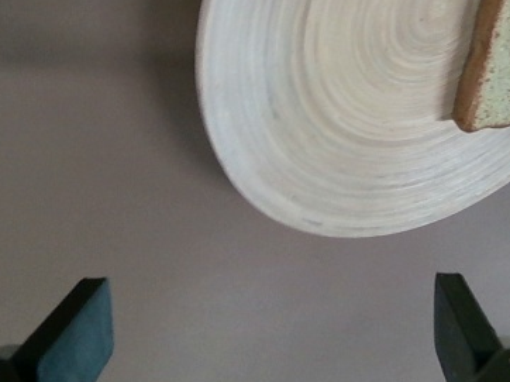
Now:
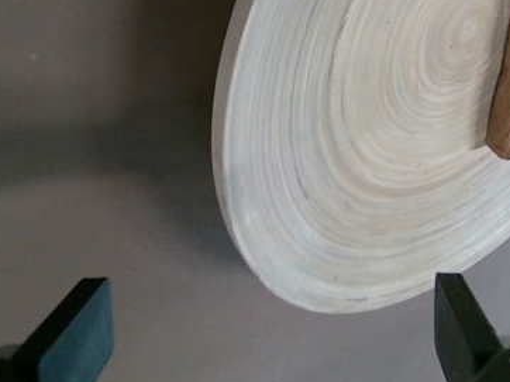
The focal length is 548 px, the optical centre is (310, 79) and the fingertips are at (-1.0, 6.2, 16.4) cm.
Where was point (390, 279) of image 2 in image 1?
[347, 215]
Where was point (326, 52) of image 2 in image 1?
out of view
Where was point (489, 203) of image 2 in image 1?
[450, 173]
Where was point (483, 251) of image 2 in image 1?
[439, 214]
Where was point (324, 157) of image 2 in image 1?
[296, 88]
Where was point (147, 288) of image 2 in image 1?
[138, 169]
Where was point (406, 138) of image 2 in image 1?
[374, 94]
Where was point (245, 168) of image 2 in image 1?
[222, 69]
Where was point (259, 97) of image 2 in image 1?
[238, 15]
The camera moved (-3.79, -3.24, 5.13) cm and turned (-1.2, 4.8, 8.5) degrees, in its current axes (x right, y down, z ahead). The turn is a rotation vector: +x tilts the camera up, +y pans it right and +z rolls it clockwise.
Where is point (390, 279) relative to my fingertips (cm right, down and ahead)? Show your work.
Match in image 1: (347, 215)
Lens distortion: small
With the camera's turn undone = (347, 215) rotated by (1.2, -4.8, -8.5) degrees = (320, 199)
Disparity in y = 199 - 279 = -80 px
Pixels from centre = 199 - 79 = 120 px
Depth = (focal length * move down - pixels from centre * move ahead) / disparity = (548 * (-3.24) - 120 * 5.13) / (-80) = (-1775.52 - 615.6) / (-80) = -2391.12 / (-80) = 29.9 cm
Right of the camera = (x - centre x) * depth / focal length = (390 - 310) * 29.9 / 548 = 4.4 cm
Down from the camera = (y - centre y) * depth / focal length = (279 - 79) * 29.9 / 548 = 10.9 cm
Offset = (right, down, depth) - fingertips = (4.4, 10.9, 29.9) - (-1.0, 6.2, 16.4) = (5.4, 4.7, 13.5) cm
If I closed now, would that point be between the fingertips? no
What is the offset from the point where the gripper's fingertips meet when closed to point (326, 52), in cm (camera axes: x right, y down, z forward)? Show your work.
Match in image 1: out of view, so can't triangulate
Estimated depth ≈ 20.8 cm
Right of the camera = (x - centre x) * depth / focal length = (326 - 310) * 20.8 / 548 = 0.6 cm
Down from the camera = (y - centre y) * depth / focal length = (52 - 79) * 20.8 / 548 = -1.0 cm
Offset = (right, down, depth) - fingertips = (0.6, -1.0, 20.8) - (-1.0, 6.2, 16.4) = (1.6, -7.2, 4.4) cm
If I closed now, would that point be between the fingertips? no
